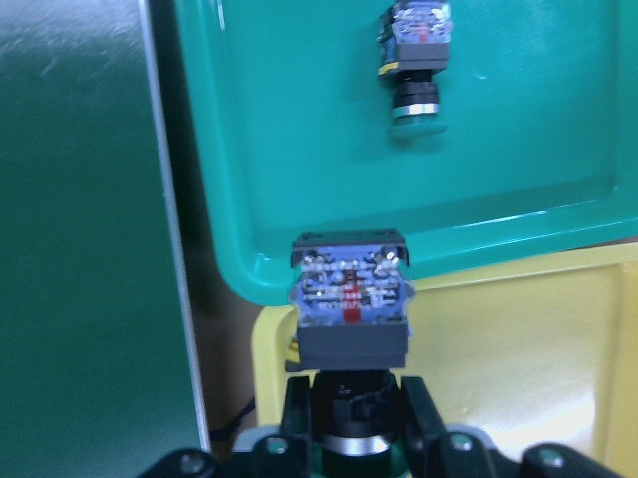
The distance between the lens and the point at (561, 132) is 0.335 metres.
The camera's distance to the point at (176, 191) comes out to 0.288 metres.
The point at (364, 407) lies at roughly 0.132 metres from the camera.
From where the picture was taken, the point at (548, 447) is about 0.106 metres away.
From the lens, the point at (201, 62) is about 0.253 metres away.
